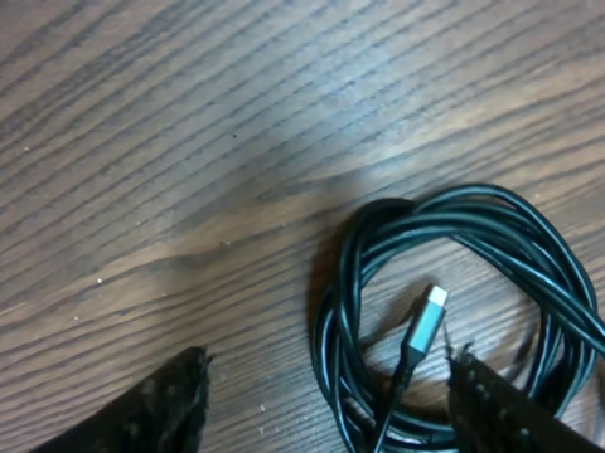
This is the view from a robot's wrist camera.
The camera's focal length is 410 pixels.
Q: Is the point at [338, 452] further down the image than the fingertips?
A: Yes.
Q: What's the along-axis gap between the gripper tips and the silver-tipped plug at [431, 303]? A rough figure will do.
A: 7 centimetres.
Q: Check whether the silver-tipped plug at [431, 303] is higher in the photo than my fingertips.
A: Yes.
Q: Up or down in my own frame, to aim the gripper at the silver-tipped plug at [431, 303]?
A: Down.
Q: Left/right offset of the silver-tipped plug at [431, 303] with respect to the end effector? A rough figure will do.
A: Right by 4 centimetres.
